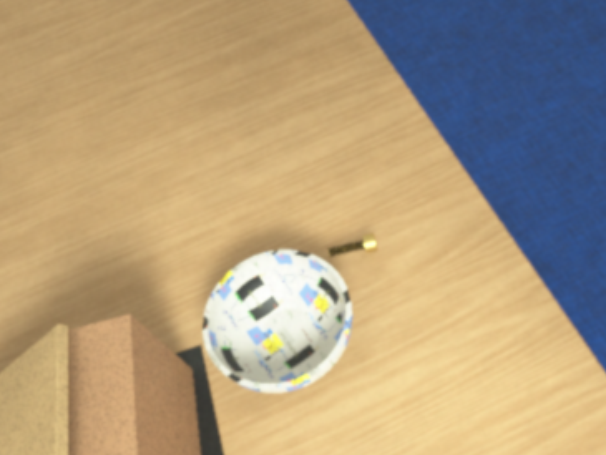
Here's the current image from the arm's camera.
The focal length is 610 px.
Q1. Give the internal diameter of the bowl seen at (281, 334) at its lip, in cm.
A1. 10.6

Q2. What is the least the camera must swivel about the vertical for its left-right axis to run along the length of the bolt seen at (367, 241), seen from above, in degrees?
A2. 8

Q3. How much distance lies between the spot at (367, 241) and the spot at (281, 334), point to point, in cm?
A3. 10.5

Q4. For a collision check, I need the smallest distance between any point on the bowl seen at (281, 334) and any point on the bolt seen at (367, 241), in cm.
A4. 2.7

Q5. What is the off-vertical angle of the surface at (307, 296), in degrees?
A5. 54

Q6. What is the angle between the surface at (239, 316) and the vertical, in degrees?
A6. 47

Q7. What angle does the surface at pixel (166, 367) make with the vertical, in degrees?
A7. 0

